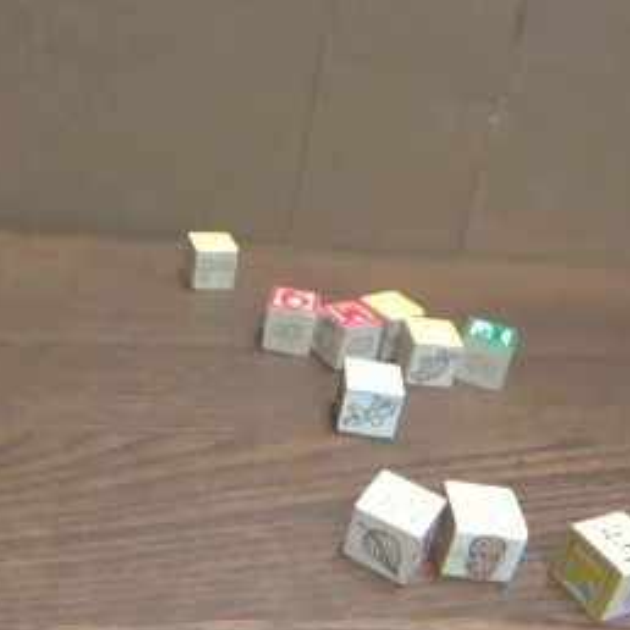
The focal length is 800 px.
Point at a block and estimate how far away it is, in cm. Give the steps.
Position in the image: (391, 533)
Edges: (372, 570), (414, 484)
Apparent size = √((414 − 372)² + (570 − 484)²) = 96 px
Actual size ≈ 4.0 cm
Distance from the camera = focal length × actual size ÷ apparent size = 800 × 4.0 ÷ 96 = 33.3 cm
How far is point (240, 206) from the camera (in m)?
0.623
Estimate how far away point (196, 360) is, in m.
0.473
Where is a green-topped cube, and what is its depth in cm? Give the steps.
Position in the image: (489, 335)
Edges: (476, 385), (495, 322)
Apparent size = √((495 − 476)² + (385 − 322)²) = 66 px
Actual size ≈ 4.0 cm
Distance from the camera = focal length × actual size ÷ apparent size = 800 × 4.0 ÷ 66 = 48.5 cm
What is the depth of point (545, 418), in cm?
45.7
